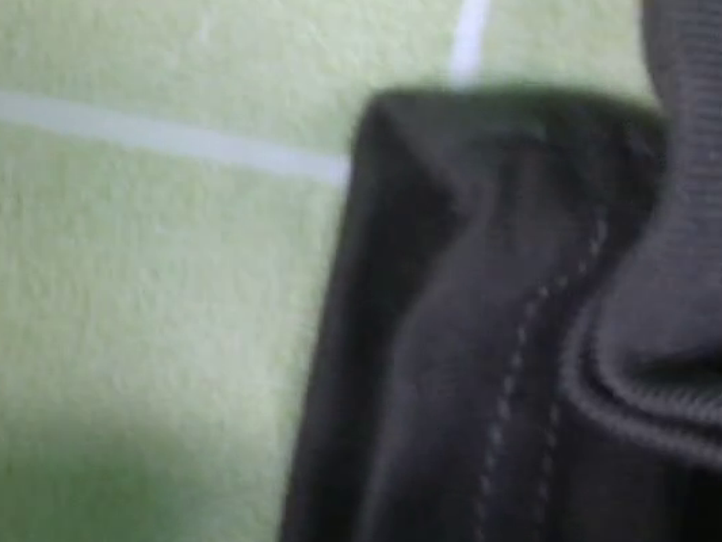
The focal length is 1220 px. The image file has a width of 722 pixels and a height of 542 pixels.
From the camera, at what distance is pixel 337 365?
0.111 metres

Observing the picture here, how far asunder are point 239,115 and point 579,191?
0.032 metres

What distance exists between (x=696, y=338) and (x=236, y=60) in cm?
4.7

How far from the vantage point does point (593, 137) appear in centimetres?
11.4

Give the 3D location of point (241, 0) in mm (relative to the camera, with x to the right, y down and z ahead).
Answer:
(-10, -23, 104)

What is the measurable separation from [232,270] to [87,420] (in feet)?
0.058

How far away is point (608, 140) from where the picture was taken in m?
0.115

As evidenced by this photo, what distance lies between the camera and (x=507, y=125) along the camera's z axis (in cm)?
11.2

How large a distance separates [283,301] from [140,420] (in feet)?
0.053

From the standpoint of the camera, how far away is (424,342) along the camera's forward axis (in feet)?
0.365

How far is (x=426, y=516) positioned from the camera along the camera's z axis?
0.112 m

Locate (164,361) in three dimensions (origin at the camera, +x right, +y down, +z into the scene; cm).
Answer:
(-1.7, 0.8, 10.6)

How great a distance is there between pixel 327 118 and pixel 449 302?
0.020 m

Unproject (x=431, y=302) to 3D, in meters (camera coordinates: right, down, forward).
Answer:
(0.006, 0.003, 0.111)

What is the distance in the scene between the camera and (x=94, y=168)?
0.102 meters

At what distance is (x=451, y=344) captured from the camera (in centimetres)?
11.2

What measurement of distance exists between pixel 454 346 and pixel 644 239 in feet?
0.063

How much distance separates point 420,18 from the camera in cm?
10.9
